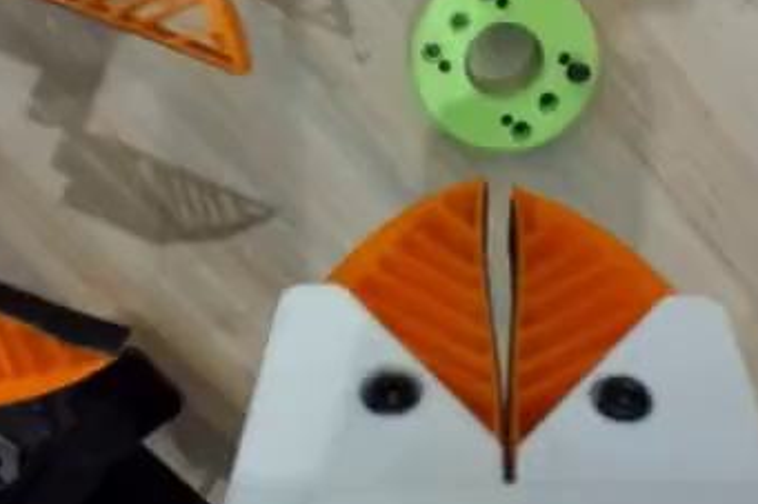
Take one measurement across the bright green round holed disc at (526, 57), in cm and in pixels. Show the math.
Actual span: about 8.7 cm
Endpoints: (412, 57), (596, 57)
Span in the image = 596 - 412 = 184 px
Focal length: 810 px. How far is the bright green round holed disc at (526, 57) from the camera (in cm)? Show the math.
Depth = focal length * actual span / span in the image = 810 * 8.7 / 184 = 38.3 cm
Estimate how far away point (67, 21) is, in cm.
39.2
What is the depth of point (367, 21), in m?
0.39
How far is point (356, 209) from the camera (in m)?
0.42
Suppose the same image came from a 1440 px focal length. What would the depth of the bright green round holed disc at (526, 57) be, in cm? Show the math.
Depth = focal length * actual span / span in the image = 1440 * 8.7 / 184 = 68.1 cm
